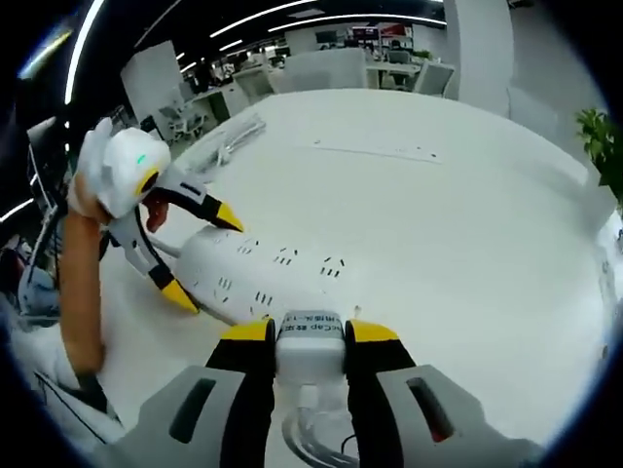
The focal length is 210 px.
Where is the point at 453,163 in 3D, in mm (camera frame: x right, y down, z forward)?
(255, -125, 290)

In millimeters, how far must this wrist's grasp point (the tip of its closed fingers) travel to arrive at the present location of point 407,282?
98

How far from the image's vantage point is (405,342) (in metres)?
0.14

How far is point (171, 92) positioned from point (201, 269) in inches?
155.81

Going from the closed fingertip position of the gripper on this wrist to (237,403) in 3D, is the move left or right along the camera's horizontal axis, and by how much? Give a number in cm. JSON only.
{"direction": "left", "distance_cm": 3.4}

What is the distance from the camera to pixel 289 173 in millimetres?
332

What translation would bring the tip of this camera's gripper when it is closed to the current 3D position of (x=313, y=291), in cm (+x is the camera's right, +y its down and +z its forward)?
(-0.9, -1.0, 3.1)

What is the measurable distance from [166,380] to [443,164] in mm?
504

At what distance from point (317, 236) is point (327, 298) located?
9.5 cm

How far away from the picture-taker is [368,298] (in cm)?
17.9

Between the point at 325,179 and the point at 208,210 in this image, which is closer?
the point at 208,210

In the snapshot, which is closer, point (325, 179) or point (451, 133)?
point (325, 179)

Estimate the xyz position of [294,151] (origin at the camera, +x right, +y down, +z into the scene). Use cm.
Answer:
(-3.2, -15.9, 38.1)

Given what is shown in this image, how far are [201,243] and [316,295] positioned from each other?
5.92 inches

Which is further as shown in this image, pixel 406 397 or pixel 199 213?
pixel 199 213

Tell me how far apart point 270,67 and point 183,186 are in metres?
1.78

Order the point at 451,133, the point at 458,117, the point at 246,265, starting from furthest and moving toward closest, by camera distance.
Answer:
the point at 458,117 > the point at 451,133 > the point at 246,265

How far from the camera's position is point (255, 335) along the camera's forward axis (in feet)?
0.28

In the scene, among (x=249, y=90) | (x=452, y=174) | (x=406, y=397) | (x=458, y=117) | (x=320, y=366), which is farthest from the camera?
(x=249, y=90)

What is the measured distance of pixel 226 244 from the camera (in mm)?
212

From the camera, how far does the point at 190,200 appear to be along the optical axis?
0.20 meters

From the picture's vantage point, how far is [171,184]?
0.18 metres

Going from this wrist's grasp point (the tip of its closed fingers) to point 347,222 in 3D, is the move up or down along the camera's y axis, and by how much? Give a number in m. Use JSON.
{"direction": "up", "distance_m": 0.067}

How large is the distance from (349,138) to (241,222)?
0.890 feet

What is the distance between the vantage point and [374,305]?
173 mm

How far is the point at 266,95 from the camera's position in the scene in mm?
1546

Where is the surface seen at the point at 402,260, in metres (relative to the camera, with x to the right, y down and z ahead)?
(0.094, 0.029, 0.196)
